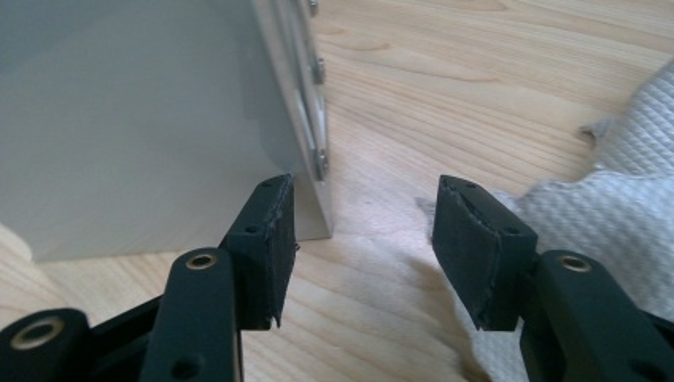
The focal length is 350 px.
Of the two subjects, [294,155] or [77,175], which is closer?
[294,155]

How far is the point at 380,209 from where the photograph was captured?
0.488ft

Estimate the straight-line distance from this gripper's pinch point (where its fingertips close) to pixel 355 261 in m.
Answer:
0.03

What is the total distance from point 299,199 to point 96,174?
2.79 inches

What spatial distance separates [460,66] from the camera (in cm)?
18.9

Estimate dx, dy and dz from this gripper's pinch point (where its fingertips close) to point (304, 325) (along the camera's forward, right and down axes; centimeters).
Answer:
(1.6, -2.1, 4.3)

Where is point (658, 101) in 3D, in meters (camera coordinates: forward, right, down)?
(0.118, 0.111, -0.031)

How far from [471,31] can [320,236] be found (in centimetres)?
15.4

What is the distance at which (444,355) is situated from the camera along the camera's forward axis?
0.12 m

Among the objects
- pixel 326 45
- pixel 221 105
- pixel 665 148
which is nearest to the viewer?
pixel 221 105

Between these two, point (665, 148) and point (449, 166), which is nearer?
point (665, 148)

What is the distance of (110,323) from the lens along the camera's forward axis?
0.06 meters

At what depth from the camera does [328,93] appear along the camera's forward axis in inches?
7.46

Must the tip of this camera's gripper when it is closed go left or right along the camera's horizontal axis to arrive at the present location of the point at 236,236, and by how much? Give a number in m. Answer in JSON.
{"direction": "left", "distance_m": 0.029}

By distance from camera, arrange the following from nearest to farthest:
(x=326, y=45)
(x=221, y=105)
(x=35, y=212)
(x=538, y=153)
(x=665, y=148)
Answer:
(x=221, y=105), (x=665, y=148), (x=35, y=212), (x=538, y=153), (x=326, y=45)

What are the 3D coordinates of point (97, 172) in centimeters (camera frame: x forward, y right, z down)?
(11.6, -8.1, -0.6)

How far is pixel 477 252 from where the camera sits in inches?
3.01

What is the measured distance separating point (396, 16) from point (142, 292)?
20.8 centimetres

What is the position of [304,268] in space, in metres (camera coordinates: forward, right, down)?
(0.140, -0.013, 0.031)

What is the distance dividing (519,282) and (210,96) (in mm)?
79

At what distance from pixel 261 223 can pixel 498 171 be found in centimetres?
11.8

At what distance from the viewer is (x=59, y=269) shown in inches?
6.03

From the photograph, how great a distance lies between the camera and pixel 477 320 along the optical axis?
0.08 metres

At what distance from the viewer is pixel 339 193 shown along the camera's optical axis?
155 millimetres

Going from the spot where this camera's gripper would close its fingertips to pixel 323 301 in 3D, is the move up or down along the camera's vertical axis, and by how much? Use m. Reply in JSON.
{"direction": "down", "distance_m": 0.036}

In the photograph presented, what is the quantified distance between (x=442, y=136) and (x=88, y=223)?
157mm

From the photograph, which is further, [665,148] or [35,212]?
[35,212]
